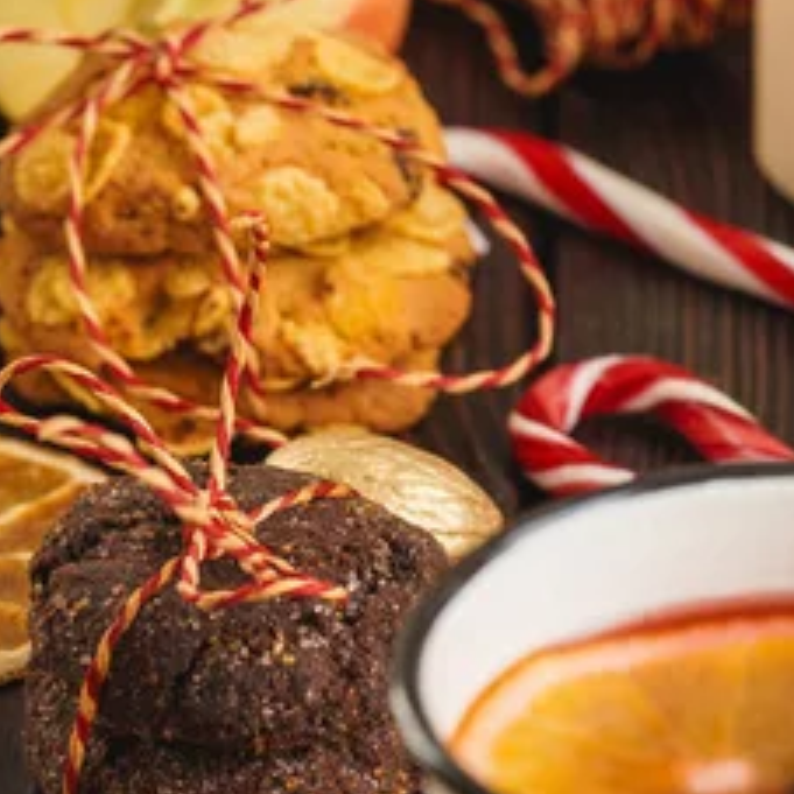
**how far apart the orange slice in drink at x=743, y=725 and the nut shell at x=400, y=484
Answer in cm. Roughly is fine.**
~15 centimetres

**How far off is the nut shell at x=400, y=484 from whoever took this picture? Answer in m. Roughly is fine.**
Depth: 0.69 metres.

